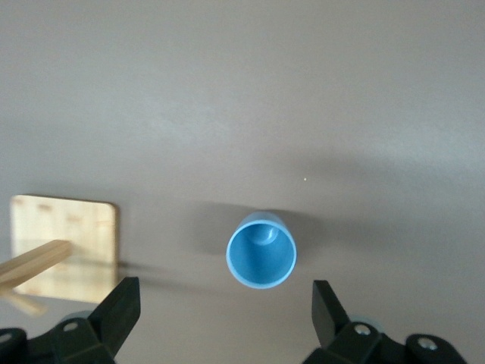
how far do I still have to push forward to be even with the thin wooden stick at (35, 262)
20.1 cm from the fingertips.
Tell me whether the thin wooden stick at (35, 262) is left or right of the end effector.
My answer: left.
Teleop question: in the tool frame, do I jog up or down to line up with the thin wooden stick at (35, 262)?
Shift down.
